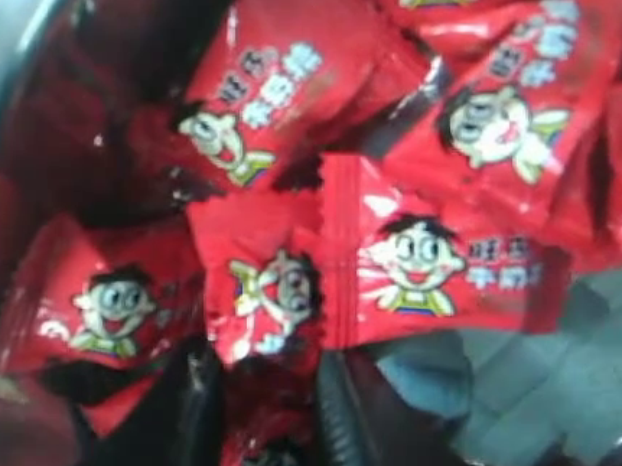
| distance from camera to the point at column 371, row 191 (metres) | 0.100 |
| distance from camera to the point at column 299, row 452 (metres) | 0.110 |
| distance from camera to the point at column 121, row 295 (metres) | 0.100 |
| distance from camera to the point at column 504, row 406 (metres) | 0.126 |
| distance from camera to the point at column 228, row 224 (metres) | 0.104 |
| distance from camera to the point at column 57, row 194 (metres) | 0.099 |
